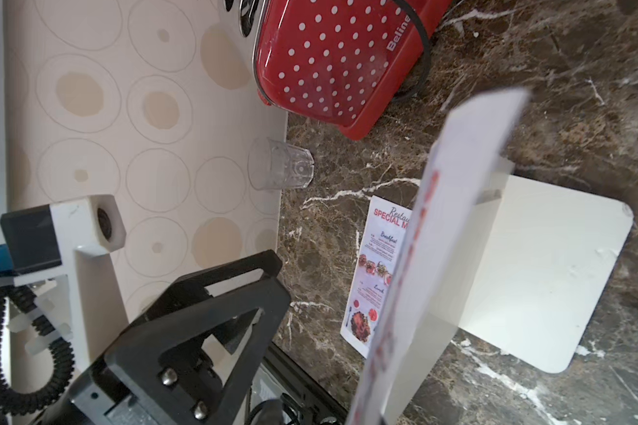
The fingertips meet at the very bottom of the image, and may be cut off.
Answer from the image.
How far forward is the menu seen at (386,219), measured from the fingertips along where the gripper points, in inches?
13.1 in from the fingertips.
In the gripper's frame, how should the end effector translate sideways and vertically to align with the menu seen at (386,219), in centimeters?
You'd move 8.7 cm right and 9.6 cm down.
